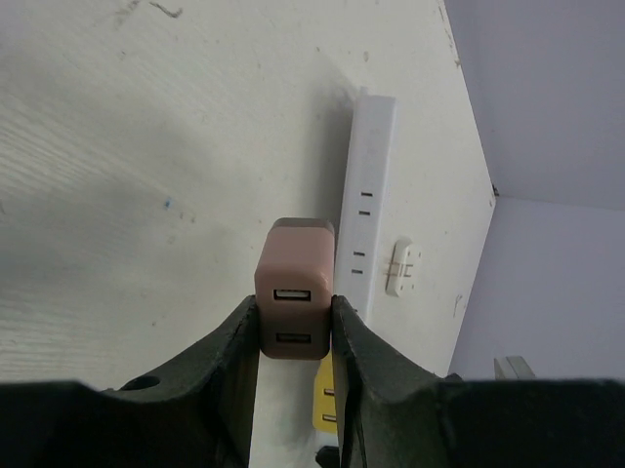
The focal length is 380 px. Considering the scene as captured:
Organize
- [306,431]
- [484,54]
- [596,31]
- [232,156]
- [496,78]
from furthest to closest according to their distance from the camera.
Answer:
[496,78] > [484,54] > [596,31] > [306,431] > [232,156]

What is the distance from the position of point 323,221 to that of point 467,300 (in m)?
0.728

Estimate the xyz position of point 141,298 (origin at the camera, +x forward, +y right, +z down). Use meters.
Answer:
(0.190, -0.089, 0.031)

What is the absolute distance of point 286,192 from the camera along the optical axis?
0.872 feet

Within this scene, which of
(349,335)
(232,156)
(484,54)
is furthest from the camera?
(484,54)

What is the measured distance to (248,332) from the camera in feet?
0.337

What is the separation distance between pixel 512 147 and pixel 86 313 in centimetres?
73.3

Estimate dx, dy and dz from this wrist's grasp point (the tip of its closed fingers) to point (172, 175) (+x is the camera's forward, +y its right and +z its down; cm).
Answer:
(4.3, -6.6, -5.6)

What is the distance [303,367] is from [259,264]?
221 mm

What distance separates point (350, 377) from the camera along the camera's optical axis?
7.3 centimetres

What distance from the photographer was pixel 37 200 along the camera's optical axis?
146mm

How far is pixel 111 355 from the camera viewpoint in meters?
0.183

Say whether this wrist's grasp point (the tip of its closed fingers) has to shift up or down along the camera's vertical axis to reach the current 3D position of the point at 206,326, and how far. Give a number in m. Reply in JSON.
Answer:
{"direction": "down", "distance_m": 0.029}

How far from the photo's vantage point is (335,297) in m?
0.137

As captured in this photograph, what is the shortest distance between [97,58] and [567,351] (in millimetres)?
883

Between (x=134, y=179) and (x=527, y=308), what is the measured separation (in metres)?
0.841

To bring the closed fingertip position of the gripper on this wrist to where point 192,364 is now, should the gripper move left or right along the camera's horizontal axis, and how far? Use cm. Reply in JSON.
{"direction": "left", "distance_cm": 1.9}

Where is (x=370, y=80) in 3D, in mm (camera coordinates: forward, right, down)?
(329, 45, -136)

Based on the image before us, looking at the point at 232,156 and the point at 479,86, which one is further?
the point at 479,86

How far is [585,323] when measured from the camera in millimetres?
748

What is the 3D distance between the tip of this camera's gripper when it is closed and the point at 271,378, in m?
0.168

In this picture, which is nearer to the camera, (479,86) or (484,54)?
(484,54)

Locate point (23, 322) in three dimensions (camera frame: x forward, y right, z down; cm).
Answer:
(15.0, -11.8, 3.4)

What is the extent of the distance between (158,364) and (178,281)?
0.046m

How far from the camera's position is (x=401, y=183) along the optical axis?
42.0 centimetres

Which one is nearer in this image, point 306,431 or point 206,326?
point 206,326

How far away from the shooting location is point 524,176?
784 millimetres
